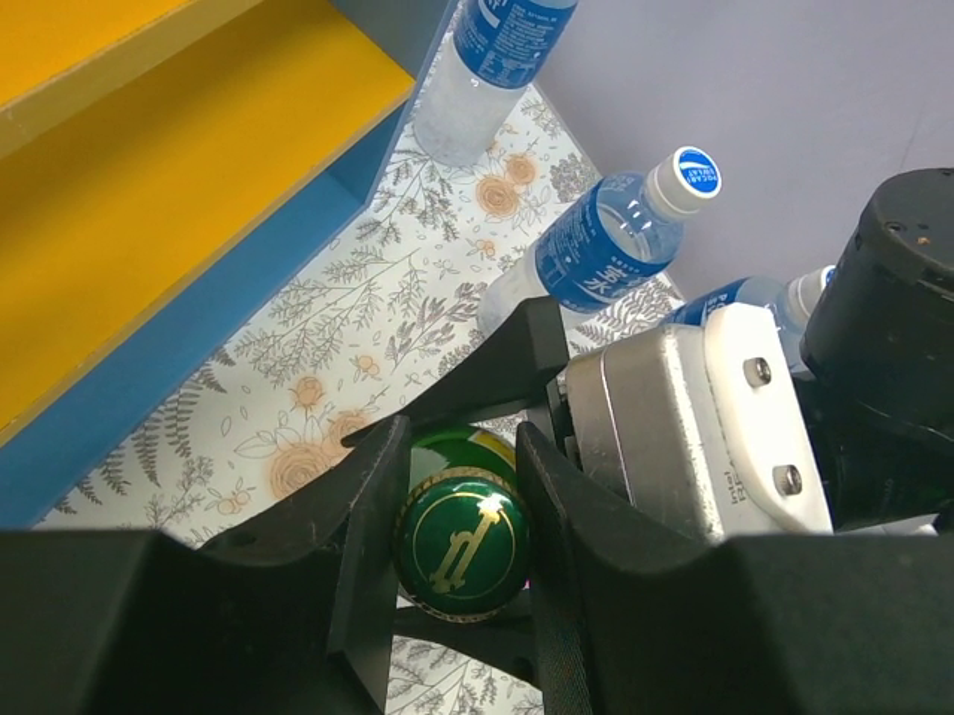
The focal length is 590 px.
- How far is the yellow board seen at x=124, y=201 beyond where the jaws currently end, along the gripper axis?
A: 25.8 cm
B: 12.3 cm
- B
- how far till the fingertips are even with the plastic bottle seen at x=617, y=237
A: 41.2 cm
B: 26.5 cm
C: 17.0 cm
- C
- What lateral correction lines the TCP up with the green cap seen at x=462, y=532? Use centimeters.
- 0.1 cm right.
